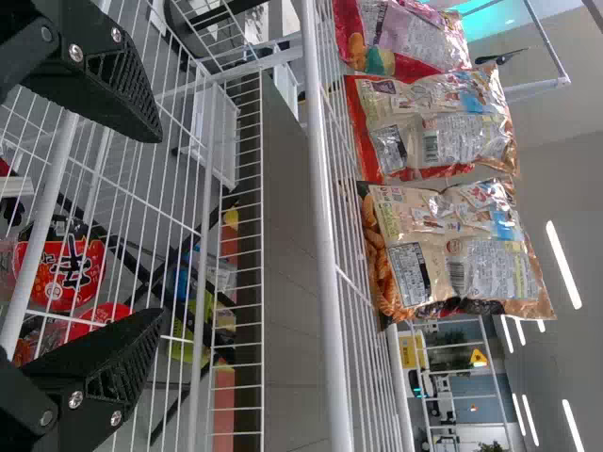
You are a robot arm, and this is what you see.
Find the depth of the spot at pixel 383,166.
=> Depth: 479 millimeters.
